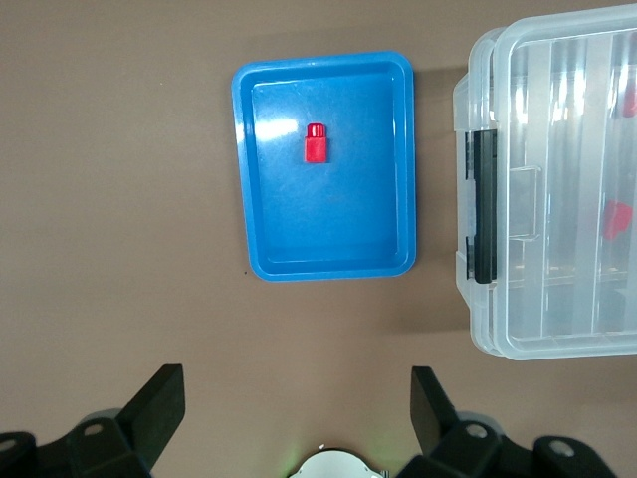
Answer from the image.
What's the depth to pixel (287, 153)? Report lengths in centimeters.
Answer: Maybe 61.0 cm.
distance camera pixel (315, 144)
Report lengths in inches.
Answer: Estimated at 22.6 in.
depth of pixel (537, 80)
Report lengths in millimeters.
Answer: Roughly 454 mm.
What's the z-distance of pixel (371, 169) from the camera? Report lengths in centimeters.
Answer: Maybe 61.0 cm.
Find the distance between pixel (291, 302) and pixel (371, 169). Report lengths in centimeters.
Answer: 26.0 cm
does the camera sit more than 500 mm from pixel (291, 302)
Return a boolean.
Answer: True
